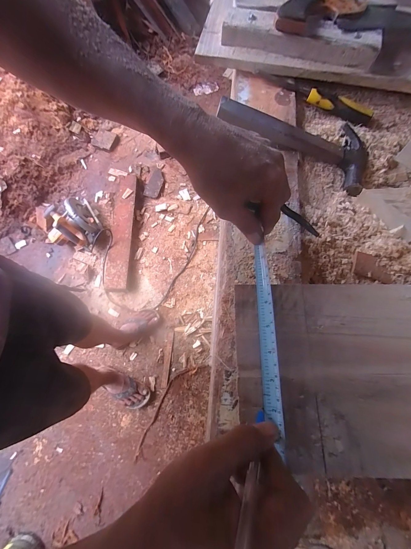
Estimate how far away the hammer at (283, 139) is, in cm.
39.7
